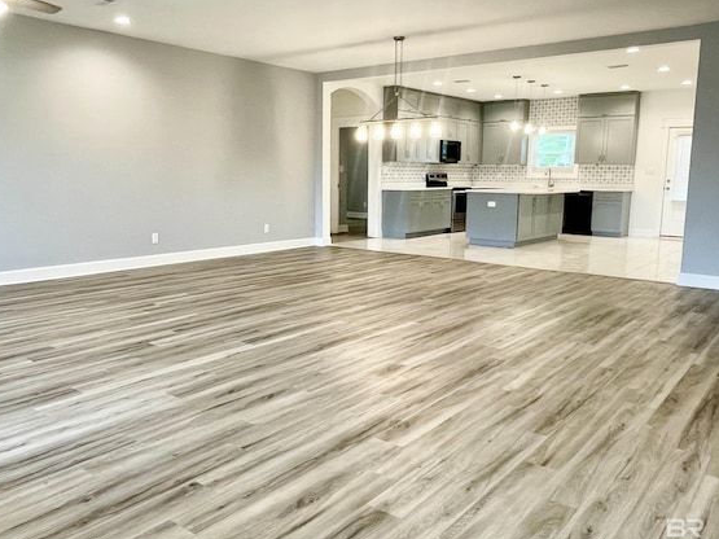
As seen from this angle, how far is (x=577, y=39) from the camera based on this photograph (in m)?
6.94

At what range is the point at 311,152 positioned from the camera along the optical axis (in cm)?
954

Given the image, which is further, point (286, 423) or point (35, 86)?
point (35, 86)

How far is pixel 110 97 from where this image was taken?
685 cm

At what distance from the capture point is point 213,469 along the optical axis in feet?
7.83

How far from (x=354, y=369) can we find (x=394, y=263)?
14.3 feet

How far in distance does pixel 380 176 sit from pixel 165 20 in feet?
17.4

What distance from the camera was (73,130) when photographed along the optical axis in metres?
6.54

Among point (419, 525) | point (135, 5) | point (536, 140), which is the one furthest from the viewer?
point (536, 140)

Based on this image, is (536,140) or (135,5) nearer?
(135,5)

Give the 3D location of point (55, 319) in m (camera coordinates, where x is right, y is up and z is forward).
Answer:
(-2.46, -0.40, 4.71)

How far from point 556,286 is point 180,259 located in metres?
4.72

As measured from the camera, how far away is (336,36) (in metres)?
6.88

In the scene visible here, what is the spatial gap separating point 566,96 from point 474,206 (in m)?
3.94

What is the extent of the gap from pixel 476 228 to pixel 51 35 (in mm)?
6820

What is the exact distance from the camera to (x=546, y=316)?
508cm

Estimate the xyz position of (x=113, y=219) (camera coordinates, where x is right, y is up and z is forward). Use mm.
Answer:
(-2969, 602, 7028)

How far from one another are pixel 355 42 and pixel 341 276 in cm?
285

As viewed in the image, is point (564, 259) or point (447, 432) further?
point (564, 259)

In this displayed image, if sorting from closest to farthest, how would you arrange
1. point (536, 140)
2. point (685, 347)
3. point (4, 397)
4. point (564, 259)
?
point (4, 397) < point (685, 347) < point (564, 259) < point (536, 140)

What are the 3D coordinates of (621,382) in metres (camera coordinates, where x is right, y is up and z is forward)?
(1.52, -0.66, 3.50)

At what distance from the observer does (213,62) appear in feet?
26.0

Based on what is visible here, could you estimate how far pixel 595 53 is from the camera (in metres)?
7.18
